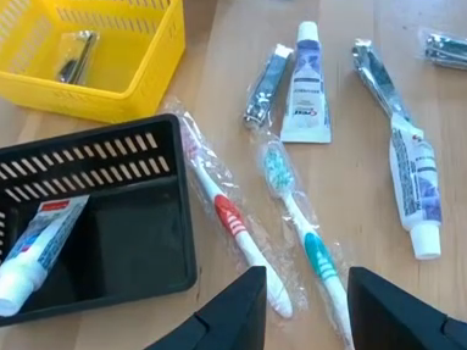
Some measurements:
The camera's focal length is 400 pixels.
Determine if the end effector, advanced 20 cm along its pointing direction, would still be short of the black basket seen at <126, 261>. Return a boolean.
False
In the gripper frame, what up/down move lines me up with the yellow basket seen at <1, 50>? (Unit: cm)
up 7.2
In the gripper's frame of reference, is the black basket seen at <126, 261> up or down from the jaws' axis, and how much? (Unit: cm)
down 6.6
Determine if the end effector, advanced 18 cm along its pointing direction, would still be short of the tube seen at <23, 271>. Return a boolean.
False
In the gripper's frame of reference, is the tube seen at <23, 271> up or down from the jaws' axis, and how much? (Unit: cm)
down 4.8
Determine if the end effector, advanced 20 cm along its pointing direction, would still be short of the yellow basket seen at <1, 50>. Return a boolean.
True
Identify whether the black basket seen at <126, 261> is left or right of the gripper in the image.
left
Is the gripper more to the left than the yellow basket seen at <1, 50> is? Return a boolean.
False
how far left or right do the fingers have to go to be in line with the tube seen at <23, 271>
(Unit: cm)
left 14.6
